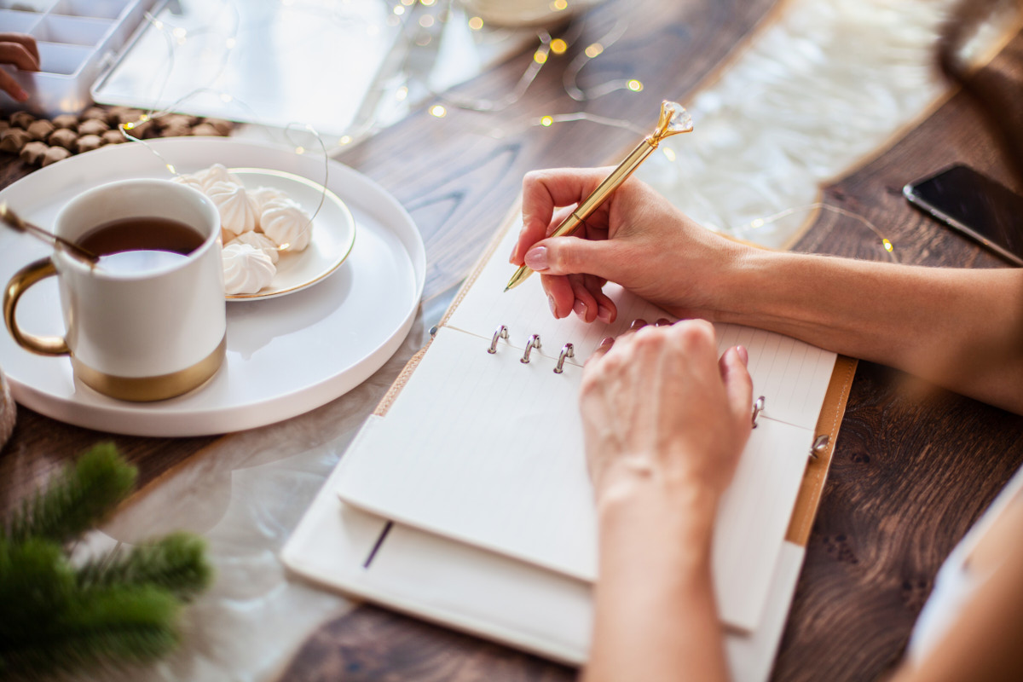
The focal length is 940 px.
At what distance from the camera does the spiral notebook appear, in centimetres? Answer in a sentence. The spiral notebook sits about 33.8 centimeters away.
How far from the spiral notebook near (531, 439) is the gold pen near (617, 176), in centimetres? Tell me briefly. Around 11.3 centimeters.
